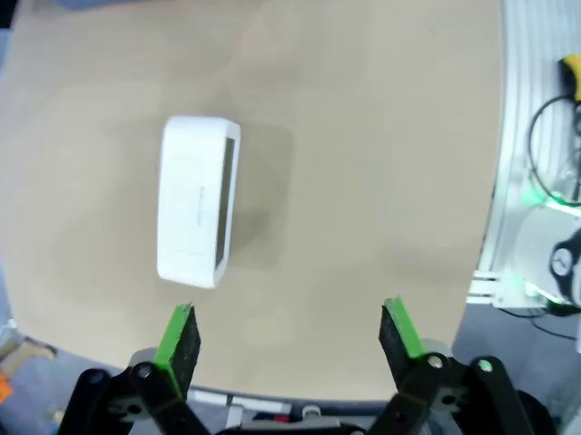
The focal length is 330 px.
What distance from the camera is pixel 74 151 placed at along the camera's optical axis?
0.295 meters

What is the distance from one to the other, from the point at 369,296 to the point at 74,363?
183.3cm

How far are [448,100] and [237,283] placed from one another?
0.920 ft

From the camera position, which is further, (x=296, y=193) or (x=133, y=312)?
(x=133, y=312)

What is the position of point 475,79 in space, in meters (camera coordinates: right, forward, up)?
(0.189, 0.278, 0.147)

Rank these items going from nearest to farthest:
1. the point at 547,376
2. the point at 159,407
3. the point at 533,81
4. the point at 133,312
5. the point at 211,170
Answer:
the point at 159,407, the point at 211,170, the point at 133,312, the point at 533,81, the point at 547,376

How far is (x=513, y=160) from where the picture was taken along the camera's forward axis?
17.27 inches

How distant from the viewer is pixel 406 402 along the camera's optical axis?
0.076m

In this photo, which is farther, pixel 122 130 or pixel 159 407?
pixel 122 130

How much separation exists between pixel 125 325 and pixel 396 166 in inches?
13.50

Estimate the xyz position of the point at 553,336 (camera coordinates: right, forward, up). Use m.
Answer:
(1.443, 1.312, -0.626)

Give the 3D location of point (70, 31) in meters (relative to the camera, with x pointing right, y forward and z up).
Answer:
(-0.246, 0.265, 0.215)

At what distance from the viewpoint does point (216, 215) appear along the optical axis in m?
0.240

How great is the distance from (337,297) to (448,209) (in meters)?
0.145

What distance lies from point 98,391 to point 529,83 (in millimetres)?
629

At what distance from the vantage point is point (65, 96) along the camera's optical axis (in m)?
0.281

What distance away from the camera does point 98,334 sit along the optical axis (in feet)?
1.130

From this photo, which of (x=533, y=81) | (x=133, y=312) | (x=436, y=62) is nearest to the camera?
(x=436, y=62)

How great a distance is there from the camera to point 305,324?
13.21 inches

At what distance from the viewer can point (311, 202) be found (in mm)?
307

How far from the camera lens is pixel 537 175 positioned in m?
0.442

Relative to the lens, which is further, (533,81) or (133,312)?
(533,81)

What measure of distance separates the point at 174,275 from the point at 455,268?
279 mm
